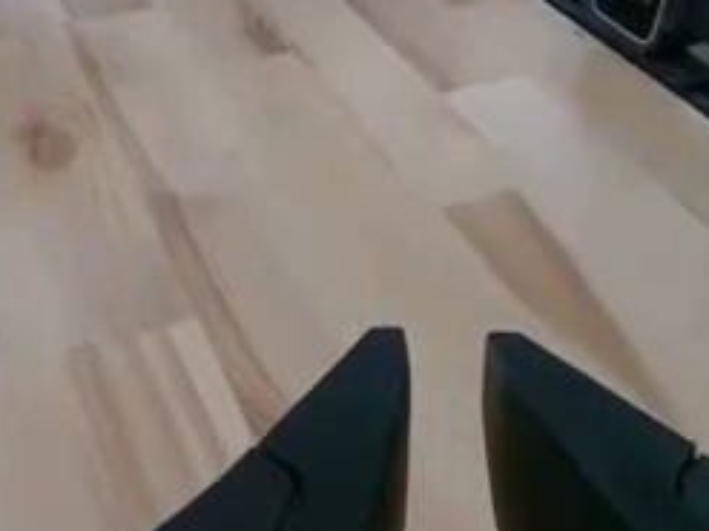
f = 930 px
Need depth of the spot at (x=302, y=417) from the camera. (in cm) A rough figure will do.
8 cm.
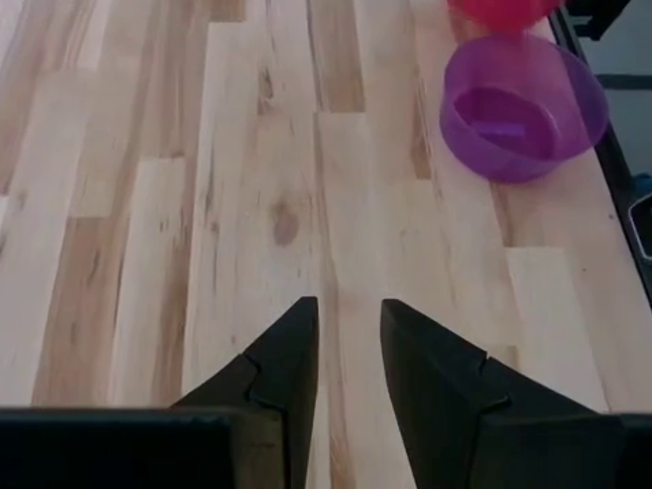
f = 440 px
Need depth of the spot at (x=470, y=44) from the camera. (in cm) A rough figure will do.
37 cm.
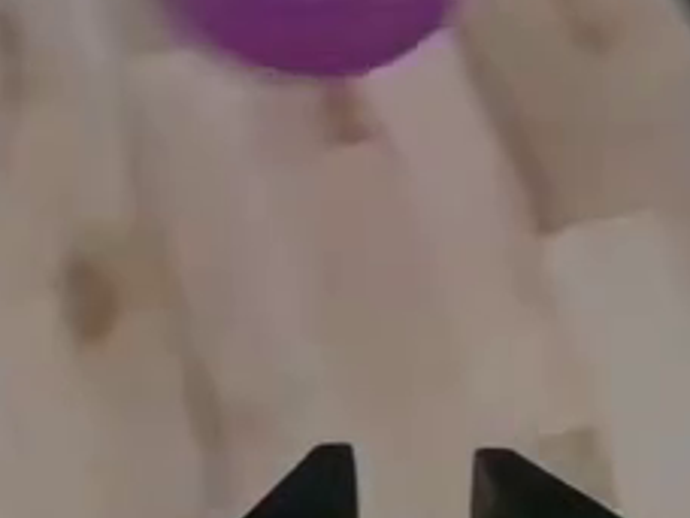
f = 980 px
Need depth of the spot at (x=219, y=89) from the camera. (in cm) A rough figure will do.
39 cm.
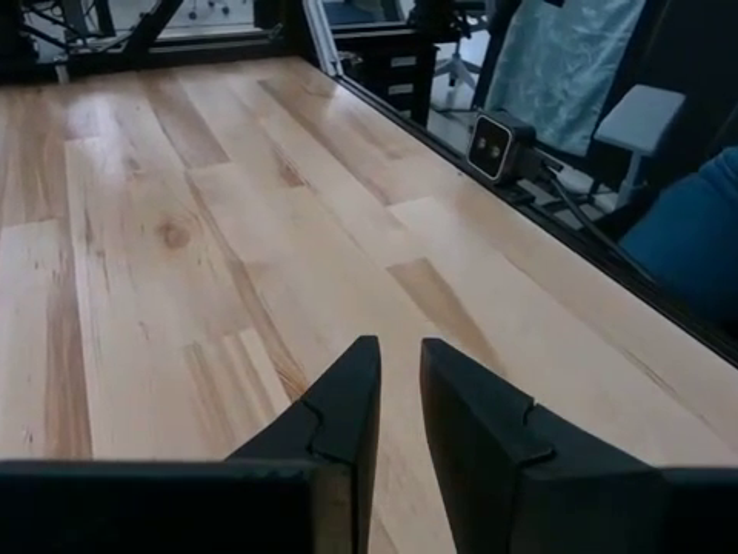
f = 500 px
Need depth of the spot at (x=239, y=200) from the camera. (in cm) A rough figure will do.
39 cm.
